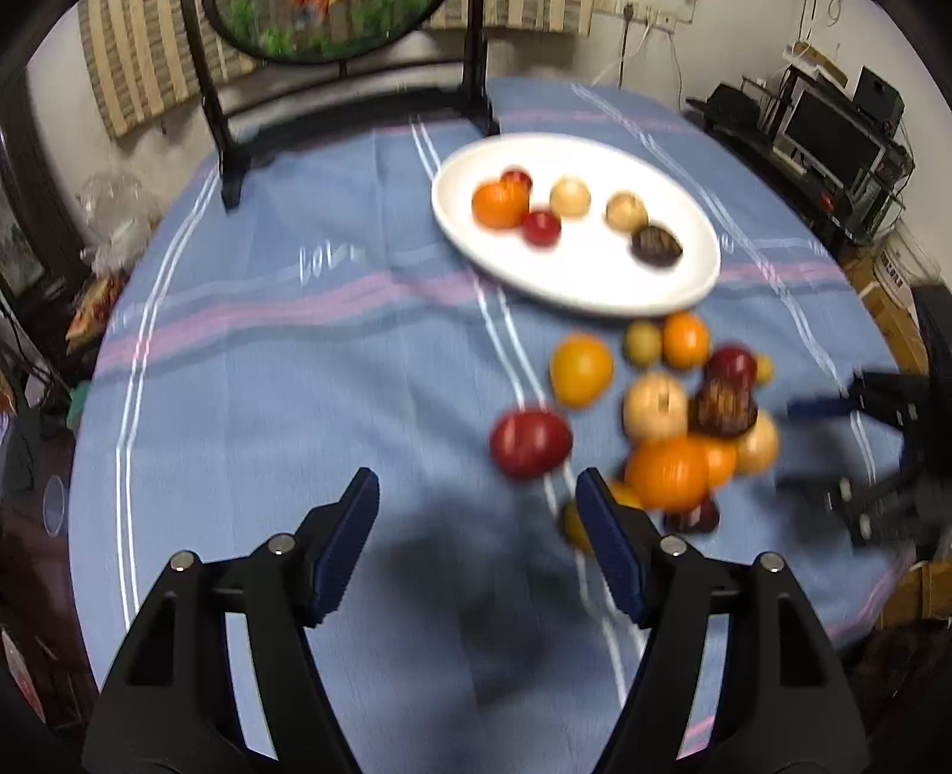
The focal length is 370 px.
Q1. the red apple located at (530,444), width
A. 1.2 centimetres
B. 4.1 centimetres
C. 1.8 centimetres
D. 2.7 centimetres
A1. B

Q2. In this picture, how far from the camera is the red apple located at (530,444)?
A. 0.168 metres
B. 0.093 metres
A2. A

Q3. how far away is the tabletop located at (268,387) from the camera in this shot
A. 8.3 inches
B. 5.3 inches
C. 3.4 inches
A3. A

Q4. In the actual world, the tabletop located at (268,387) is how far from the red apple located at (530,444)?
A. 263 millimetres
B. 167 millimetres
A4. B

